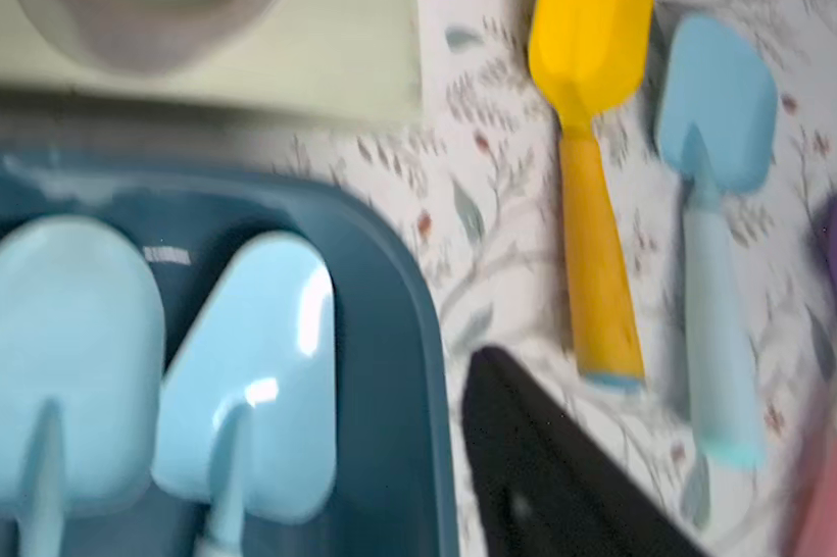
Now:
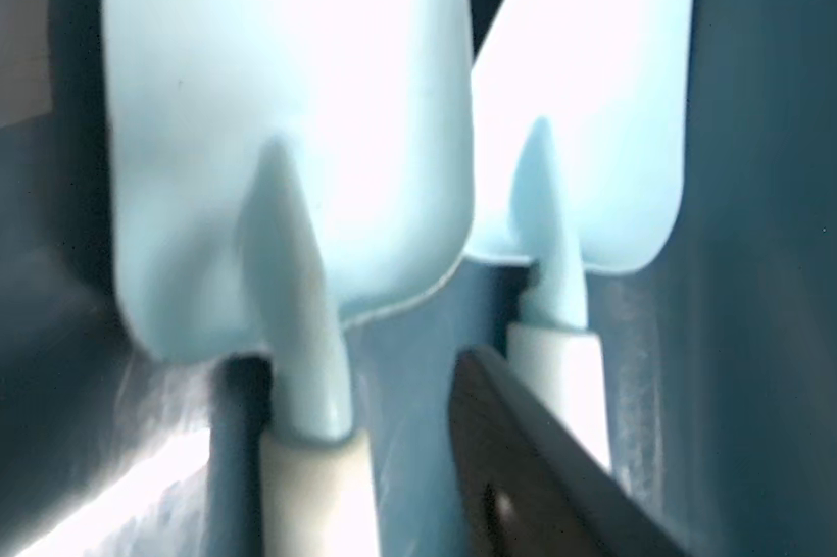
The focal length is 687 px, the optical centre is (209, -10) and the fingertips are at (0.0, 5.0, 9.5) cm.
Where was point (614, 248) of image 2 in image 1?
[279, 502]
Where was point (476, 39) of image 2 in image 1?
[167, 358]
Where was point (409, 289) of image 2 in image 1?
[111, 498]
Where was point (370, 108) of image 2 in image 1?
[105, 389]
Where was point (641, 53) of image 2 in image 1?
[299, 373]
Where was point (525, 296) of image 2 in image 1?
[206, 522]
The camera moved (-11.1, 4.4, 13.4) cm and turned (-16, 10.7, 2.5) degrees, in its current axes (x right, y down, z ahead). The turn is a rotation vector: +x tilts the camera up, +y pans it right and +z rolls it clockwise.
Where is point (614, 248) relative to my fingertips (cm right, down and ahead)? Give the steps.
Same point in image 1: (279, 502)
Lens distortion: small
Corrected for the turn = (279, 502) rotated by (16, -10.7, -2.5) degrees = (164, 248)
Shift in x = 164 − 614 = -450 px
Pixels from centre = 164 − 209 = -45 px
Depth = (focal length × move right − pixels from centre × move ahead) / shift = (687 × (-11.1) − (-45) × 13.4) / (-450) = (-7625.7 − (-603)) / (-450) = -7022.7 / (-450) = 15.6 cm
Right of the camera ≈ 9.2 cm
Down from the camera ≈ 5.5 cm
Offset = (right, down, depth) − fingertips = (9.2, 5.5, 15.6) − (0.0, 5.0, 9.5) = (9.2, 0.5, 6.1) cm
If I closed now, would that point be between the fingertips? no
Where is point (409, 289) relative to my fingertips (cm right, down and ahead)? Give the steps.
Same point in image 1: (111, 498)
Lens distortion: small
Corrected for the turn = (111, 498) rotated by (16, -10.7, -2.5) degrees = (15, 265)
Shift in x = 15 − 409 = -394 px
Pixels from centre = 15 − 209 = -194 px
Depth = (focal length × move right − pixels from centre × move ahead) / shift = (687 × (-11.1) − (-194) × 13.4) / (-394) = (-7625.7 − (-2599.6)) / (-394) = -5026.1 / (-394) = 12.8 cm
Right of the camera ≈ 3.7 cm
Down from the camera ≈ 5.2 cm
Offset = (right, down, depth) − fingertips = (3.7, 5.2, 12.8) − (0.0, 5.0, 9.5) = (3.7, 0.2, 3.3) cm
If I closed now, would that point be between the fingertips? no
